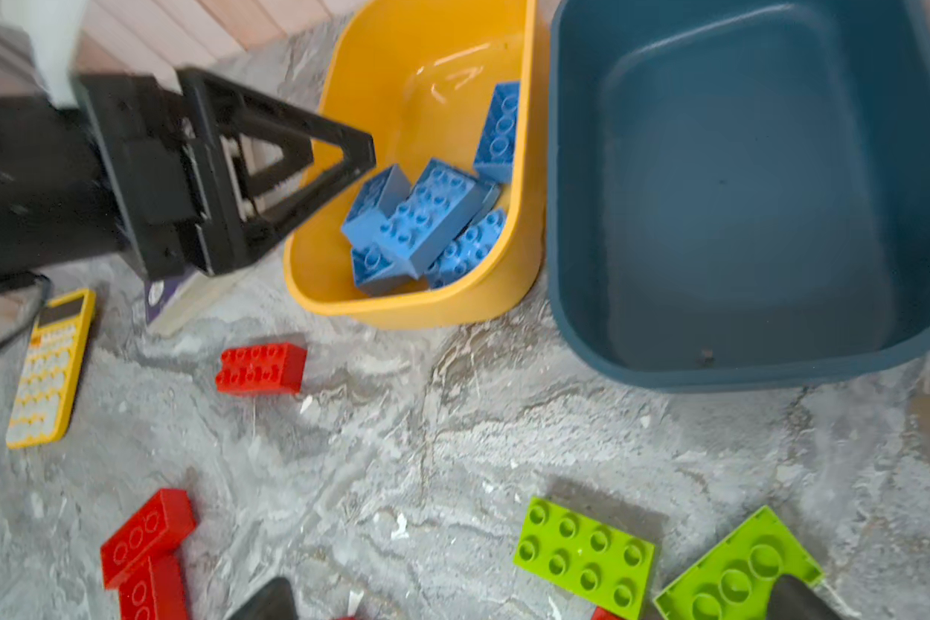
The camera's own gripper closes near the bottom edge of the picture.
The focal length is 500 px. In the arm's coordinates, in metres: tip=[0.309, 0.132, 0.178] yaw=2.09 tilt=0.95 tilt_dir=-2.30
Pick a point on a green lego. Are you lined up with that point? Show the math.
Green lego: pixel (710, 605)
Where the gripper would land, going straight down: (666, 571)
Gap right in the picture ≈ 0.019 m
Gap up in the picture ≈ -0.012 m
Picture right, in the arm's axes = (cos(yaw), sin(yaw)) = (cos(2.09), sin(2.09)) = (-0.496, 0.868)
Picture up, in the arm's axes = (-sin(yaw), cos(yaw)) = (-0.868, -0.496)
Move = gap right × picture right + gap up × picture up = 0.019 × (-0.496, 0.868) + (-0.012) × (-0.868, -0.496) = (0.001, 0.022) m
Target = tip + move = (0.309, 0.132) + (0.001, 0.022) = (0.310, 0.154) m
Length of the move = √(0.001² + 0.022²) = 0.022 m
Lined up (within 0.02 m)? 0.022 ≥ 0.02, so no
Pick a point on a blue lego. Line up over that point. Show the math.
Blue lego: pixel (497, 140)
Where the gripper would land, going straight down: (666, 571)
Gap right in the picture ≈ -0.076 m
Gap up in the picture ≈ 0.244 m
Picture right, in the arm's axes = (cos(yaw), sin(yaw)) = (cos(2.09), sin(2.09)) = (-0.496, 0.868)
Picture up, in the arm's axes = (-sin(yaw), cos(yaw)) = (-0.868, -0.496)
Move = gap right × picture right + gap up × picture up = -0.076 × (-0.496, 0.868) + 0.244 × (-0.868, -0.496) = (-0.174, -0.187) m
Target = tip + move = (0.309, 0.132) + (-0.174, -0.187) = (0.135, -0.055) m
Length of the move = √((-0.174)² + (-0.187)²) = 0.255 m
Lined up to begin with (within 0.02 m)? 0.255 ≥ 0.02, so no
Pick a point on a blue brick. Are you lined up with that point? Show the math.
Blue brick: pixel (442, 205)
Where the gripper would land, going straight down: (666, 571)
Gap right in the picture ≈ -0.104 m
Gap up in the picture ≈ 0.191 m
Picture right, in the arm's axes = (cos(yaw), sin(yaw)) = (cos(2.09), sin(2.09)) = (-0.496, 0.868)
Picture up, in the arm's axes = (-sin(yaw), cos(yaw)) = (-0.868, -0.496)
Move = gap right × picture right + gap up × picture up = -0.104 × (-0.496, 0.868) + 0.191 × (-0.868, -0.496) = (-0.114, -0.185) m
Target = tip + move = (0.309, 0.132) + (-0.114, -0.185) = (0.195, -0.053) m
Length of the move = √((-0.114)² + (-0.185)²) = 0.217 m
Lined up (within 0.02 m)? 0.217 ≥ 0.02, so no
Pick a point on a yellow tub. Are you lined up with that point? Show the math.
Yellow tub: pixel (442, 38)
Where the gripper would land, going straight down: (666, 571)
Gap right in the picture ≈ -0.126 m
Gap up in the picture ≈ 0.358 m
Picture right, in the arm's axes = (cos(yaw), sin(yaw)) = (cos(2.09), sin(2.09)) = (-0.496, 0.868)
Picture up, in the arm's axes = (-sin(yaw), cos(yaw)) = (-0.868, -0.496)
Move = gap right × picture right + gap up × picture up = -0.126 × (-0.496, 0.868) + 0.358 × (-0.868, -0.496) = (-0.248, -0.287) m
Target = tip + move = (0.309, 0.132) + (-0.248, -0.287) = (0.061, -0.155) m
Length of the move = √((-0.248)² + (-0.287)²) = 0.379 m
Lined up (within 0.02 m)? 0.379 ≥ 0.02, so no
